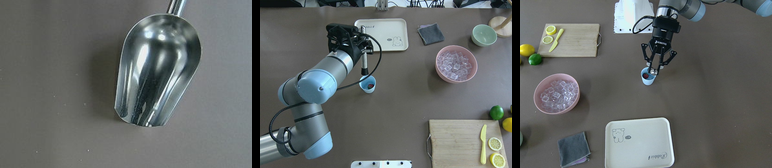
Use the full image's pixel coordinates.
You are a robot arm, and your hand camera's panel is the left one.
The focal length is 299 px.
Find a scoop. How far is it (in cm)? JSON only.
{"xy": [157, 67], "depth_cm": 38.9}
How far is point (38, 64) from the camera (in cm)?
41.3
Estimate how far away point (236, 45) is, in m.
0.41
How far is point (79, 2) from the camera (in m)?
0.41
